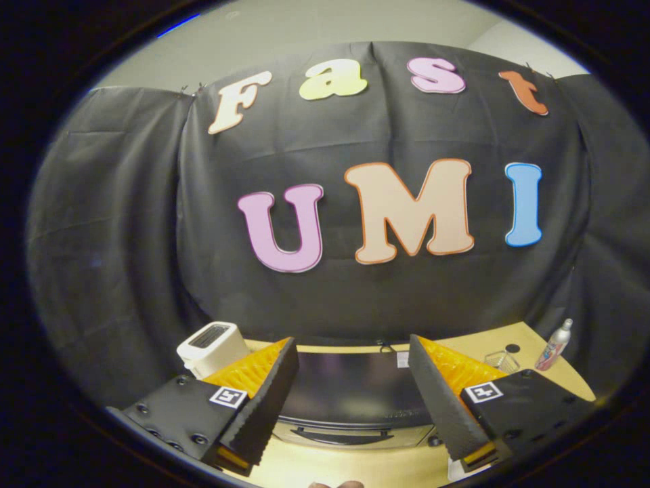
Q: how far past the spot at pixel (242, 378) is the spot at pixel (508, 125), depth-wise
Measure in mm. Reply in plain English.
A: Seen from the camera, the spot at pixel (508, 125) lies further off than the spot at pixel (242, 378) by about 335 millimeters.
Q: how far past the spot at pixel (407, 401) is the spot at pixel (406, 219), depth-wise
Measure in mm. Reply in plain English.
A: Seen from the camera, the spot at pixel (406, 219) lies further off than the spot at pixel (407, 401) by about 222 millimeters.
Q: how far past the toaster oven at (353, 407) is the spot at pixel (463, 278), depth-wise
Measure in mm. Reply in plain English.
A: Seen from the camera, the spot at pixel (463, 278) lies further off than the toaster oven at (353, 407) by about 202 millimeters.
